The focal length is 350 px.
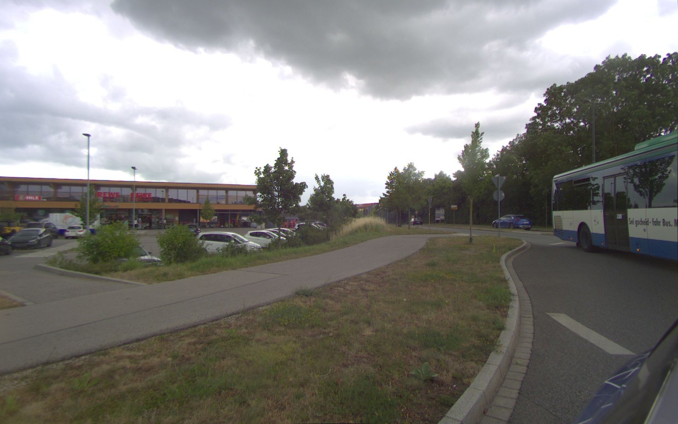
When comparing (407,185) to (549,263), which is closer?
(549,263)

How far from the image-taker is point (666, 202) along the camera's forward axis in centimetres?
822

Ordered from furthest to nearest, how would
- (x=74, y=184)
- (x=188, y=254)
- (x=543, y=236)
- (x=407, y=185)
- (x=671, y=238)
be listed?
(x=74, y=184), (x=407, y=185), (x=543, y=236), (x=188, y=254), (x=671, y=238)

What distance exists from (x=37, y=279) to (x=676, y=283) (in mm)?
13828

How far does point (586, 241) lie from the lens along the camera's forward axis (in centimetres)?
1263

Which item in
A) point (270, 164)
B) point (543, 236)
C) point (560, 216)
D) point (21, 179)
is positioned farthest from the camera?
point (21, 179)

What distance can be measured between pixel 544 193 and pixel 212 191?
56.1 m

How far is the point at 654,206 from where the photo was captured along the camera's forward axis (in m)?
8.64

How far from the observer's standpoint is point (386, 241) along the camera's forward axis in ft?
56.6

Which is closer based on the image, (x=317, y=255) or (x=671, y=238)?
(x=671, y=238)

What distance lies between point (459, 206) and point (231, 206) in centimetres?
4150

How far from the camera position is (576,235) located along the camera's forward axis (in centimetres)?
1338

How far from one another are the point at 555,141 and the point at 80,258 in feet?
135

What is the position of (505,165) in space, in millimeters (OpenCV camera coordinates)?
(25925, -6179, 53186)

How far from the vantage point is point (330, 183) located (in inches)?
1361

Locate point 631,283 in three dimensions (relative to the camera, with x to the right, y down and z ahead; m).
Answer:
(5.81, 1.42, 6.86)

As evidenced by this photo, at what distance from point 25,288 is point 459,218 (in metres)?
62.6

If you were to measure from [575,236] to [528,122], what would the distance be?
3261 cm

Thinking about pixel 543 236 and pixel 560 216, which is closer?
pixel 560 216

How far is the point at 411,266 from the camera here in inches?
335

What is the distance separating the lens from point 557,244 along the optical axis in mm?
14940

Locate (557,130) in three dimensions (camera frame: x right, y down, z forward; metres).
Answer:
(23.75, -7.94, 37.39)

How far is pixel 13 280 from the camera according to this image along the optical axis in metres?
8.29
